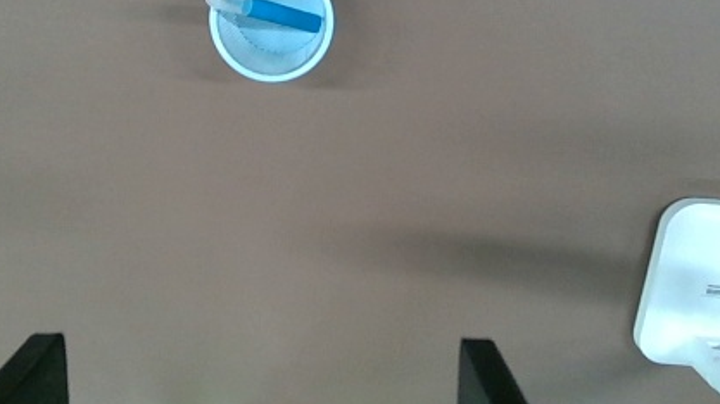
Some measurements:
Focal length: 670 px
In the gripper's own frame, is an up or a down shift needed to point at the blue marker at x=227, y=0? up
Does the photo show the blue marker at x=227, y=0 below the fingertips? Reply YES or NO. NO
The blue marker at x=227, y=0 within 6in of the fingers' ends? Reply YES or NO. NO
